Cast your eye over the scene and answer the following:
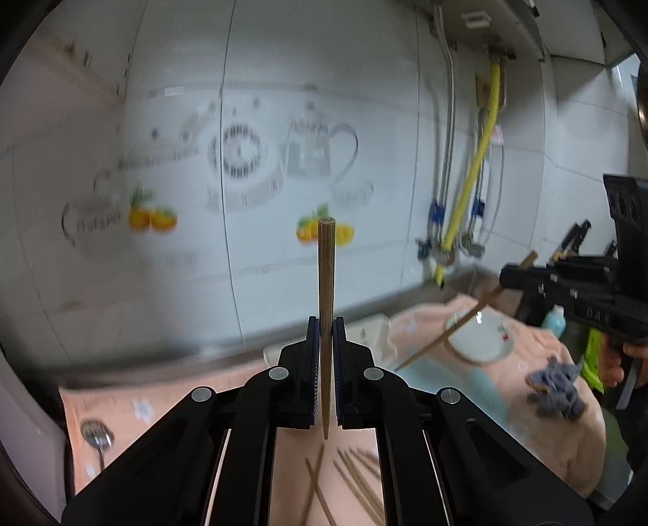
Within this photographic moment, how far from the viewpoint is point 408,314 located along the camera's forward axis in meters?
0.510

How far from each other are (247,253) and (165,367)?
0.215 metres

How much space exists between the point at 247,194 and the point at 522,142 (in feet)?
2.133

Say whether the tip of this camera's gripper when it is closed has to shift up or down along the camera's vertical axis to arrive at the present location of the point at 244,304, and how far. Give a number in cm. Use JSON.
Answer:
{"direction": "down", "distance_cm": 2.9}

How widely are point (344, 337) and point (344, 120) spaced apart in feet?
1.041

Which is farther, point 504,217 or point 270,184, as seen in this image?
point 504,217

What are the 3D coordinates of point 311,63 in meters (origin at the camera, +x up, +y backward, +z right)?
(0.268, -0.257, -0.021)

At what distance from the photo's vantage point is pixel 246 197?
295 millimetres

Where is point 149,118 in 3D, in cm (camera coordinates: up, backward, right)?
(16.3, -19.5, -20.1)

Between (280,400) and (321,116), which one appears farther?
(321,116)

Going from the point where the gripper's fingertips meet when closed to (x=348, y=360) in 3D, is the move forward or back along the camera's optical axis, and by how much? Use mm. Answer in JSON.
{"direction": "back", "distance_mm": 45}

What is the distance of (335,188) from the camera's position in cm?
35.2

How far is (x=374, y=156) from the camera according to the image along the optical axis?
36.3cm

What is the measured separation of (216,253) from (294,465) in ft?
1.051

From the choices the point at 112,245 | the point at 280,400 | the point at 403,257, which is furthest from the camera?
the point at 403,257

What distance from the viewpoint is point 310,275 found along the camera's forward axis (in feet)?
1.276

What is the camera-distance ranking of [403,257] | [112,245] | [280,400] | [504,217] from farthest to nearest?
1. [504,217]
2. [403,257]
3. [112,245]
4. [280,400]

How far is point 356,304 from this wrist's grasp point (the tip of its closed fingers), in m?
0.342

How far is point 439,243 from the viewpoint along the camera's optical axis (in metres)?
0.466

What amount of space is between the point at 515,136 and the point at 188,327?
2.663ft

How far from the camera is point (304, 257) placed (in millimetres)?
371

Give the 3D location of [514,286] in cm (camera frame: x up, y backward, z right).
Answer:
(-2.0, -15.8, 15.2)

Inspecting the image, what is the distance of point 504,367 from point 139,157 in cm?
73.3

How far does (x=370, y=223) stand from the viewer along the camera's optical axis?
0.408 meters

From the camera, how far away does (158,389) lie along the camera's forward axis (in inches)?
11.13

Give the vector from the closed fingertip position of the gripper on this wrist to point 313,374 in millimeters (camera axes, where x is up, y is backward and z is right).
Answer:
(-3, 52, -4)
